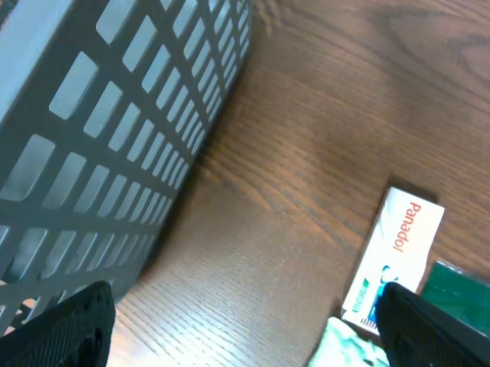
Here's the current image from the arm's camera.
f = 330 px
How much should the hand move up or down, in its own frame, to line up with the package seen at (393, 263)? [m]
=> Down by 0.121 metres
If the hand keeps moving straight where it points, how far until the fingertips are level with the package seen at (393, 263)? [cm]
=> 16.3 centimetres
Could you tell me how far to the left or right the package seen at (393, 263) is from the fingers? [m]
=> Right by 0.135 metres
